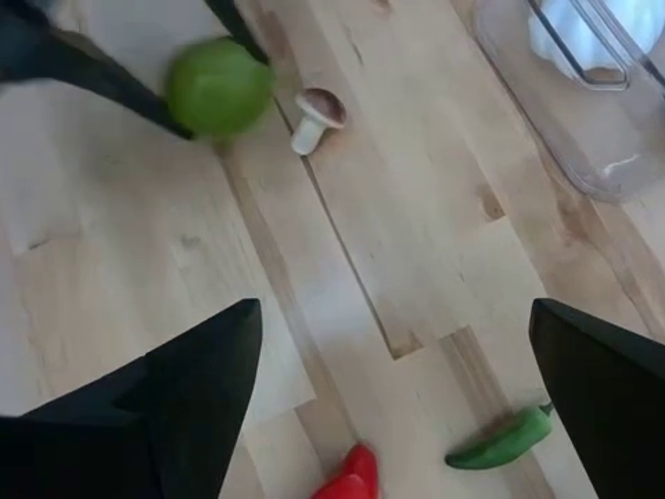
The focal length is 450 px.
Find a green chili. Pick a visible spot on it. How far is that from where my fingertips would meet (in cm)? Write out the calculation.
Where the fingertips would meet: pixel (409, 325), depth: about 10.9 cm
Green chili: pixel (503, 437), depth: about 21.2 cm
Forward = object depth - fingertip depth = 21.2 - 10.9 = 10.3 cm
Right of the fingertips: about 5.5 cm
Down from the fingertips: about 7.1 cm
Straight-line distance = sqrt(forward^2 + right^2 + down^2) = sqrt(10.3^2 + 5.5^2 + 7.1^2) = 13.7 cm
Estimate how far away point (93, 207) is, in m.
0.258
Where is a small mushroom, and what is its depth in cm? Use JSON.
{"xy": [316, 114], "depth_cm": 23.4}
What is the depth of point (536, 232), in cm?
23.8
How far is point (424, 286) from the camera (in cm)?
23.7
